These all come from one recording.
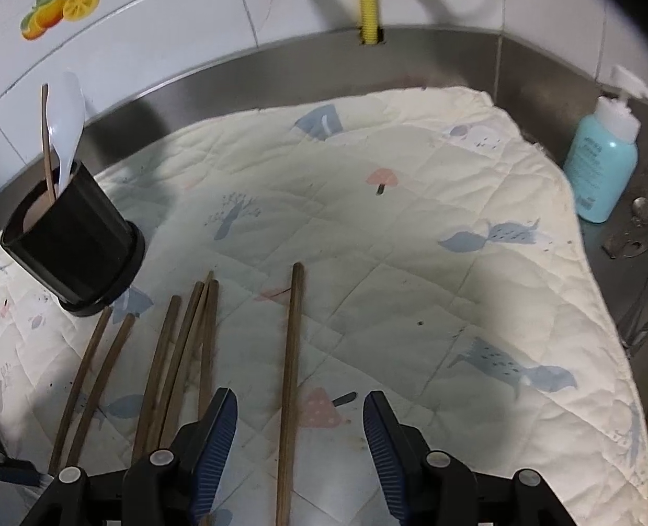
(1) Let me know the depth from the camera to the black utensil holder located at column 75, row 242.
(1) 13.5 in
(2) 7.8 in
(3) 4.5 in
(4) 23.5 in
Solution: 2
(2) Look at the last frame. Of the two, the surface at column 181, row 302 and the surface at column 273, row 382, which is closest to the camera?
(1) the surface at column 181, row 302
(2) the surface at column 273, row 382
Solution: 2
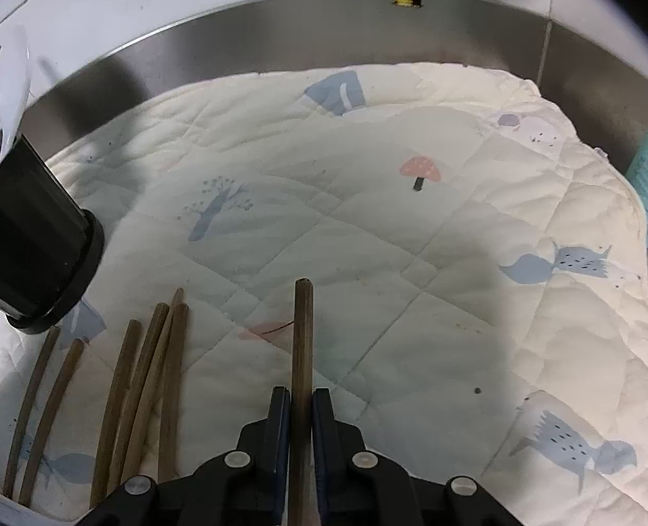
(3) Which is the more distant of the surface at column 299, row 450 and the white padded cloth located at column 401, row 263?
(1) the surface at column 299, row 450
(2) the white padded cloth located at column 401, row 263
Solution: 2
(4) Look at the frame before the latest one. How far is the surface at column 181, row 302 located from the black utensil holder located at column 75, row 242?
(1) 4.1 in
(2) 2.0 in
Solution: 1
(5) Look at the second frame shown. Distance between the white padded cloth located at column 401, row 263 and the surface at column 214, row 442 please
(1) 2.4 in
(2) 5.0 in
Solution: 2
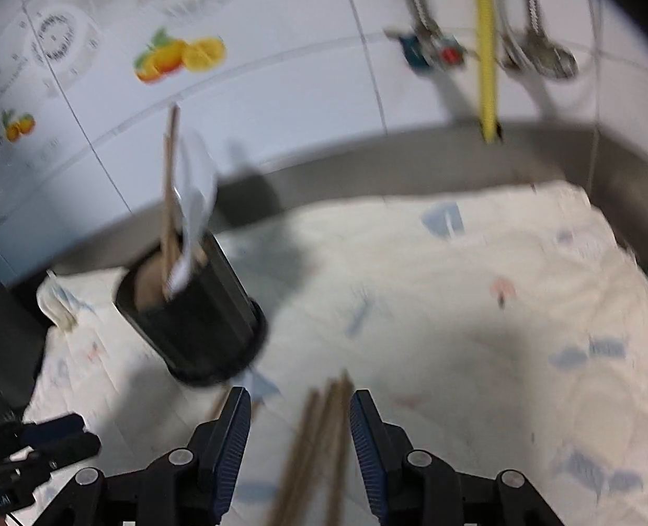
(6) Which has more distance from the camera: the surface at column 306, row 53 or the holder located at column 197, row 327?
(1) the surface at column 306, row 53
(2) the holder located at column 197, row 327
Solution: 1
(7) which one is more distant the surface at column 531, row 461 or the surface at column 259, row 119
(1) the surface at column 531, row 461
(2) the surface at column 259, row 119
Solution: 2
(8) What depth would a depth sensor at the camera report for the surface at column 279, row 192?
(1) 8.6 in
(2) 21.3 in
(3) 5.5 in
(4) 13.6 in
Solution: 4
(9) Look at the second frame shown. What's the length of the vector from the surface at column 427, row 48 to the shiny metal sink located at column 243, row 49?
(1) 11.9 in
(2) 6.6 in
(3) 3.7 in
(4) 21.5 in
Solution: 2
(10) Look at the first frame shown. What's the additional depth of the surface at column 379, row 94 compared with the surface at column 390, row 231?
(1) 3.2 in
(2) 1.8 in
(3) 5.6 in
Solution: 1
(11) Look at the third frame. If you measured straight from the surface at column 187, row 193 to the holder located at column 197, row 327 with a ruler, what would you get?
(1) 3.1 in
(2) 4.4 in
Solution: 2
